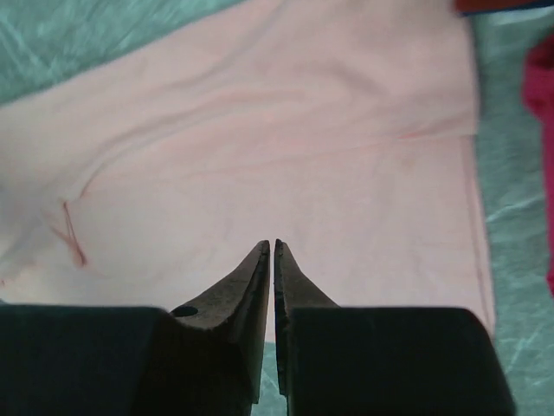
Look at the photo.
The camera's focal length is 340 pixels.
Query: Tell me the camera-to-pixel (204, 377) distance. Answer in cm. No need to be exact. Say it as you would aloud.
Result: Five centimetres
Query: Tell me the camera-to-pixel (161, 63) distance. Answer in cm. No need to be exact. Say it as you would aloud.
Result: Twenty-six centimetres
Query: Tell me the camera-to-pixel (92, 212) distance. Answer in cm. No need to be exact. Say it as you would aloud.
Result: Thirty-seven centimetres
